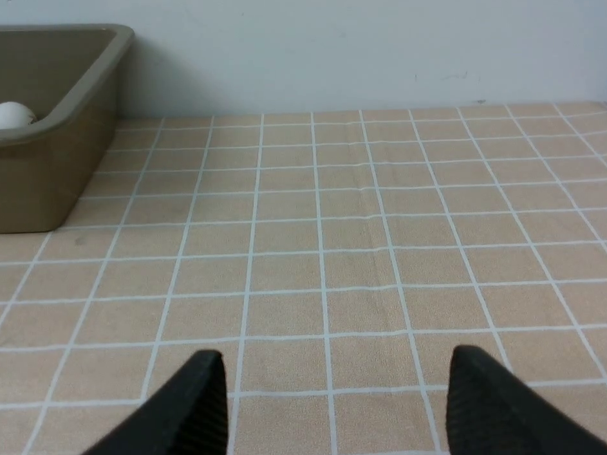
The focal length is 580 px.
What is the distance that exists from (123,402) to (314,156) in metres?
0.276

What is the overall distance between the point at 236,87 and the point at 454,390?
19.67 inches

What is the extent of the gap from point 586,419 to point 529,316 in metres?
0.072

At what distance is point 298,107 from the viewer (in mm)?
583

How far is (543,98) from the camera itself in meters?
0.584

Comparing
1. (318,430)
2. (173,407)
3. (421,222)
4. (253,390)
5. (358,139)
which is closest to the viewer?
(173,407)

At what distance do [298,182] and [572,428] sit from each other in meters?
0.398

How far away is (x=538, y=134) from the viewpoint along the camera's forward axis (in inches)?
20.76

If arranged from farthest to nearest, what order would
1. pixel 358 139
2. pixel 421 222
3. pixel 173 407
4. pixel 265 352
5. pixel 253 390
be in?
1. pixel 358 139
2. pixel 421 222
3. pixel 265 352
4. pixel 253 390
5. pixel 173 407

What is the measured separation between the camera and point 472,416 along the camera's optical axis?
0.100m

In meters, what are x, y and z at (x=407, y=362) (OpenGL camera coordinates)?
(0.056, -0.073, -0.313)

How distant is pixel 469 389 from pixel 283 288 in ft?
0.883

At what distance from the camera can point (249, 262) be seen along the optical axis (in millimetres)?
389

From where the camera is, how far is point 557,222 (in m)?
0.414

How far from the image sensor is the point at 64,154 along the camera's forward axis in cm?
40.1

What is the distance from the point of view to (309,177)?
47.7 centimetres

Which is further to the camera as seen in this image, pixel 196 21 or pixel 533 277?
pixel 196 21

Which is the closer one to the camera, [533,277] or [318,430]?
[318,430]

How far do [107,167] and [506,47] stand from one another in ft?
1.254

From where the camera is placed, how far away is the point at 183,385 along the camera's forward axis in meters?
0.098

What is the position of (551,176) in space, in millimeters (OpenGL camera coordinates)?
(199, 41, -468)

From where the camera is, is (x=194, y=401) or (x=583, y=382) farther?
(x=583, y=382)

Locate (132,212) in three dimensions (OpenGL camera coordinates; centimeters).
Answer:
(-12.8, 1.2, -44.3)
